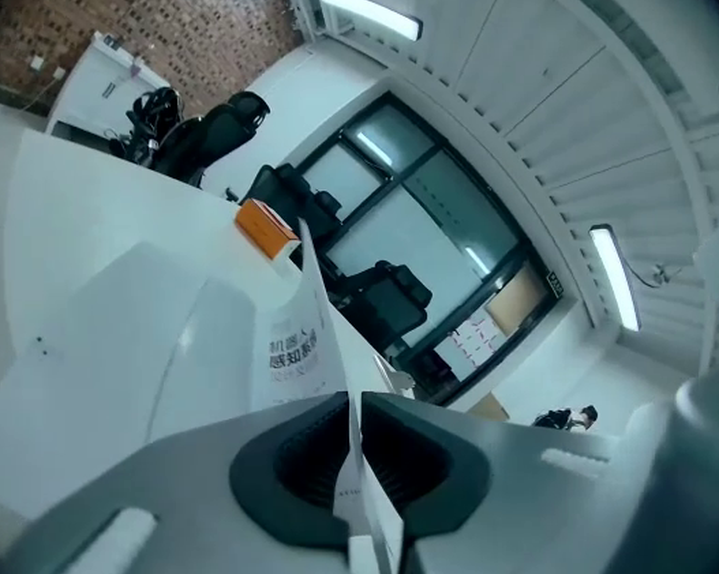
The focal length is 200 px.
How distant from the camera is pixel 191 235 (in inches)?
10.26

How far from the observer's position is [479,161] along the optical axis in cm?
196.6

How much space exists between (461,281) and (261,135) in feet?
9.484

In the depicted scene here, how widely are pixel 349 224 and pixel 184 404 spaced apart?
2306 millimetres

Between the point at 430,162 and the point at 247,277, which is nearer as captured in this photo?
the point at 247,277

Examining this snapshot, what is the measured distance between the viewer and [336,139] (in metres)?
2.174

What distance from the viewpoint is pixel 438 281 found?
2330 mm

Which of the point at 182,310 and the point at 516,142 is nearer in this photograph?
the point at 182,310

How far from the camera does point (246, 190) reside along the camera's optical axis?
2003 mm

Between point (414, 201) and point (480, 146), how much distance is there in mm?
957

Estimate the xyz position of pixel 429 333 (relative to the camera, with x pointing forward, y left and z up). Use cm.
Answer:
(239.7, -85.0, -56.1)

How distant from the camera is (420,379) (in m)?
2.479

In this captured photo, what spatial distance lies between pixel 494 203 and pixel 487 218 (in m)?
0.217

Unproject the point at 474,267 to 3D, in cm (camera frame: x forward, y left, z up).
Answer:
(229.3, -137.4, 23.6)

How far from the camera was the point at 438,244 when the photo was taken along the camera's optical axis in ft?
7.514

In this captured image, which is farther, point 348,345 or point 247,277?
point 348,345

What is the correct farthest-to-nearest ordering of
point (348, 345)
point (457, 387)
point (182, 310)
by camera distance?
1. point (457, 387)
2. point (348, 345)
3. point (182, 310)

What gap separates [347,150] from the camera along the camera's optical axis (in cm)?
220.6

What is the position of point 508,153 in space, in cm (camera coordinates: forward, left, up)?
(171.3, -159.0, 143.8)

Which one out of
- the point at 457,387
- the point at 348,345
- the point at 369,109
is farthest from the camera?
the point at 457,387

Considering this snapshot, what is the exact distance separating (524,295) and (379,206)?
2.155 m

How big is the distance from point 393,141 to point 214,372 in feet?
9.181

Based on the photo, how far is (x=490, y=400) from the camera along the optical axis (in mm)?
2046
